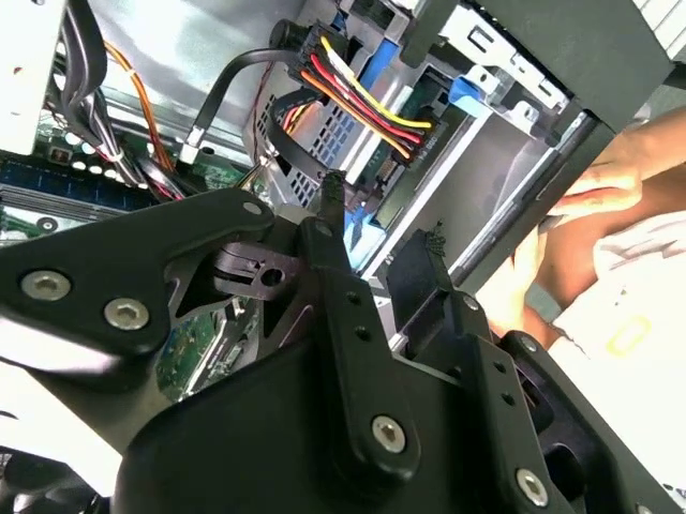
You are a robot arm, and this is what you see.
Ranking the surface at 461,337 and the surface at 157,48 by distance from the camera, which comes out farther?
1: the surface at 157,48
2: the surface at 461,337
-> 1
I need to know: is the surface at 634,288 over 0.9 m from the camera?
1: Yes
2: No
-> 2
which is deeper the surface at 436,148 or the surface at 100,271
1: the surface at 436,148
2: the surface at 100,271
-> 1
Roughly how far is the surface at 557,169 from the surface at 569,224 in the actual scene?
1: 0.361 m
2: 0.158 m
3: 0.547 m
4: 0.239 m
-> 3
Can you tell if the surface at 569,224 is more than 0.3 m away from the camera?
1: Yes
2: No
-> 1
